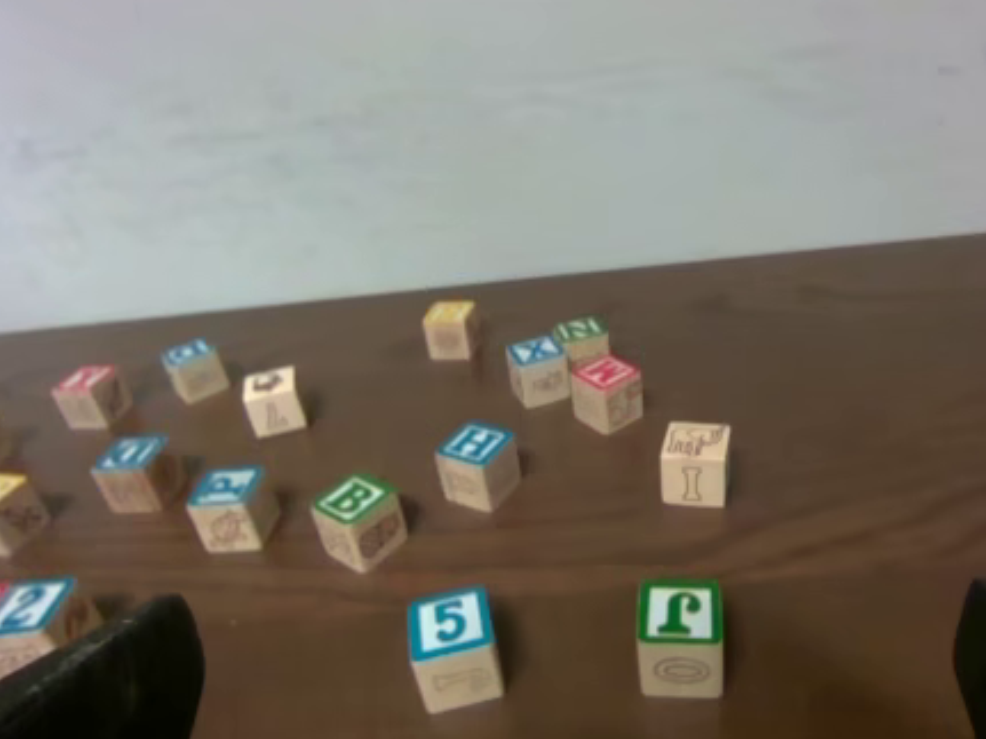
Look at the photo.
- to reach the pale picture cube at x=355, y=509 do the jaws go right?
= nope
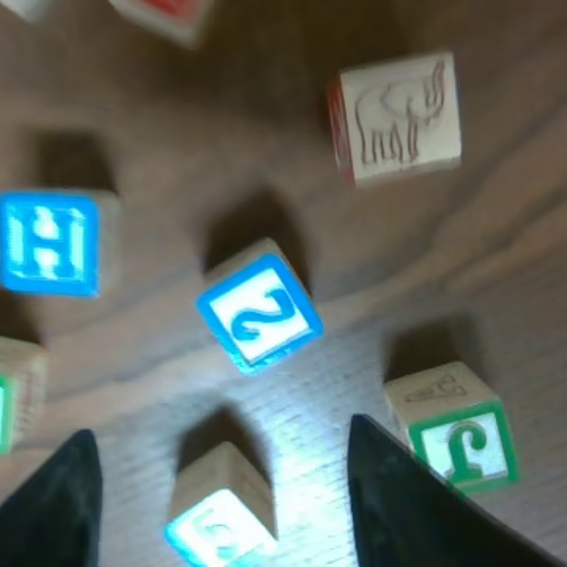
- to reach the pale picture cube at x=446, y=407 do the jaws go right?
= yep
